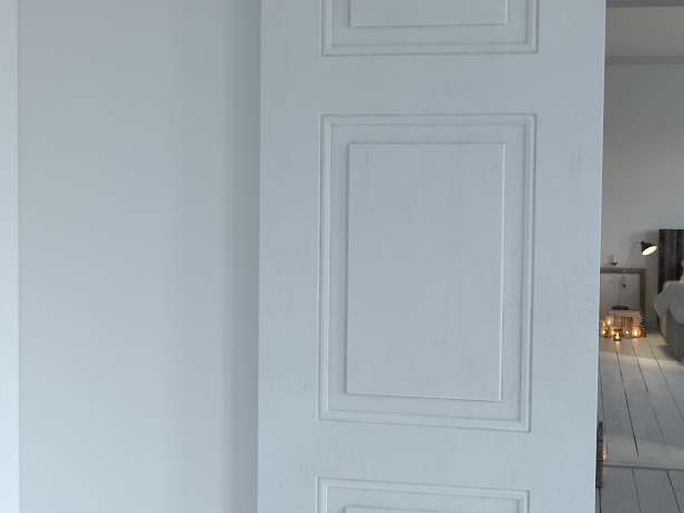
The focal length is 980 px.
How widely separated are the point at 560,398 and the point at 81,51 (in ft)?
4.03

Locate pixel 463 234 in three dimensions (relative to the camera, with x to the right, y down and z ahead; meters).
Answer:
(0.23, -0.04, 1.87)

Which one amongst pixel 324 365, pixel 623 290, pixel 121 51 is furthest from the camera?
pixel 623 290

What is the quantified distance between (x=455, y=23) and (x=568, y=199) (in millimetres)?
397

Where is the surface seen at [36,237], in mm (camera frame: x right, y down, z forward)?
(-660, -41, 2169)

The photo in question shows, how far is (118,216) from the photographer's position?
212 cm

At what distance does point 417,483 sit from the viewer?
1.92m

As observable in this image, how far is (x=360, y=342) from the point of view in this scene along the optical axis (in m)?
1.93

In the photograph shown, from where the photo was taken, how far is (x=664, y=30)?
8380 mm

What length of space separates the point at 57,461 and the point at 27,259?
1.46ft

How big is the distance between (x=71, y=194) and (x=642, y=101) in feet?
29.0

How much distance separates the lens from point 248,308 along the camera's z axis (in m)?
2.06

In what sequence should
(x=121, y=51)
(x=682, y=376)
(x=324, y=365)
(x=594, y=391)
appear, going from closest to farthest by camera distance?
(x=594, y=391)
(x=324, y=365)
(x=121, y=51)
(x=682, y=376)

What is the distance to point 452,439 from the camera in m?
1.90

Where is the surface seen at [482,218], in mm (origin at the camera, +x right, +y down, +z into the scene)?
(268, -72, 1859)

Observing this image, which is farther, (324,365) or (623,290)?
(623,290)

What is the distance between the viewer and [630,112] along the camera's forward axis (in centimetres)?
1006

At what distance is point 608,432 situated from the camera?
18.3 ft

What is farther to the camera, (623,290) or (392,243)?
(623,290)

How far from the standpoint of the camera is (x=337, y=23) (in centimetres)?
191

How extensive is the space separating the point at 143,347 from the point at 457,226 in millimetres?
734

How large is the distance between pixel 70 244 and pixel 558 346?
1.06 m

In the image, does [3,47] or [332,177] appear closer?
[332,177]
